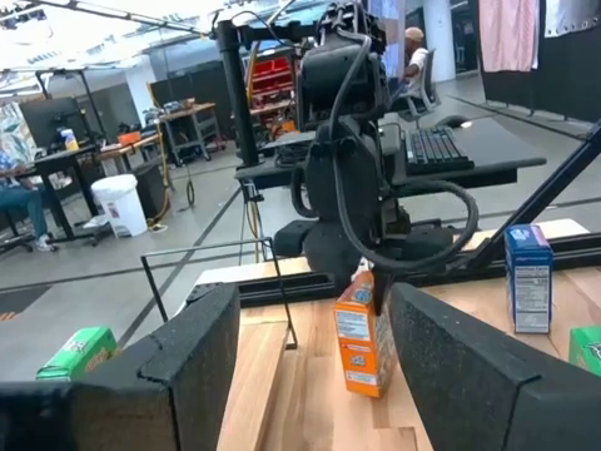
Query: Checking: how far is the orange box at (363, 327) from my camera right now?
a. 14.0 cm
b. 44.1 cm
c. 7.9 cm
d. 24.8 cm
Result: b.
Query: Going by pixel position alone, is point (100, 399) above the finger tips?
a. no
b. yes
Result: a.
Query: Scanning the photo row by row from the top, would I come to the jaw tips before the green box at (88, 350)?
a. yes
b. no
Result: a.
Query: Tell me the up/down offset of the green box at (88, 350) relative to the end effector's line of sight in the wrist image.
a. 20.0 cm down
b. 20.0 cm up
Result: a.
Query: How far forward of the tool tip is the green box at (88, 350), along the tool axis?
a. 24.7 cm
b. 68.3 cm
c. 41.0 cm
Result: a.
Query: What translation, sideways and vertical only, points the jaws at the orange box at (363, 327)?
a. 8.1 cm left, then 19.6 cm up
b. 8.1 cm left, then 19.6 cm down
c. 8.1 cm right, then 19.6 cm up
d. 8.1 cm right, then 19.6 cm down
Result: d.
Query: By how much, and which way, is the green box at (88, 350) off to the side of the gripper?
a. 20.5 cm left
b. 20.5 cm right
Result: a.
